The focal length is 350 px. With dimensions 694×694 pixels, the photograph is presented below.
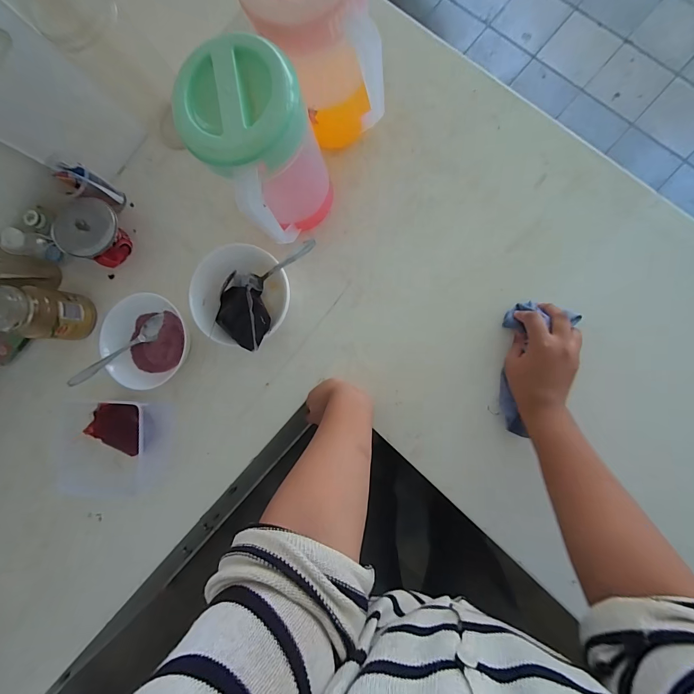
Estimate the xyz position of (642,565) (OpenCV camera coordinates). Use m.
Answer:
(0.265, 0.196, 0.313)

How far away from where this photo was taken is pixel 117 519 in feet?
1.933

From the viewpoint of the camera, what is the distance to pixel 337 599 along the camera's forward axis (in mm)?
236

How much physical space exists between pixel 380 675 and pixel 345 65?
56.2cm

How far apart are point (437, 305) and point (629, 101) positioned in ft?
4.169

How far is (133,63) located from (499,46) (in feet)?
4.209

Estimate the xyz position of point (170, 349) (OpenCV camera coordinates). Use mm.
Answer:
(-287, 4, 567)

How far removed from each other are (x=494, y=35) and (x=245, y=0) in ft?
4.297

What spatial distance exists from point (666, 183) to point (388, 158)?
1.185 metres

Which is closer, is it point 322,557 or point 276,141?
point 322,557

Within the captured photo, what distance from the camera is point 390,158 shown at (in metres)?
0.523

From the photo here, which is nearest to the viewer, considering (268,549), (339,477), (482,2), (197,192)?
(268,549)

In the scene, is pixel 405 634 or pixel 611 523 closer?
pixel 405 634

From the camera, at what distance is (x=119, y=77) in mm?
466

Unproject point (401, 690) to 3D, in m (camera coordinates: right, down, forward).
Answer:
(0.033, 0.208, 0.211)

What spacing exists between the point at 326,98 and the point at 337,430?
0.400m

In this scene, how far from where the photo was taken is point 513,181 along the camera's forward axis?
50.0 cm

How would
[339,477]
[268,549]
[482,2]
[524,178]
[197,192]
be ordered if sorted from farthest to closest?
[482,2], [197,192], [524,178], [339,477], [268,549]

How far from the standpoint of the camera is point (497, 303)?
0.502 m

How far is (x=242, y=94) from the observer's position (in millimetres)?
331

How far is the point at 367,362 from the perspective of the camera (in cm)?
52.0

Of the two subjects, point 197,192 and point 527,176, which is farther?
point 197,192

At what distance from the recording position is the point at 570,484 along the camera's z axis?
1.231 ft
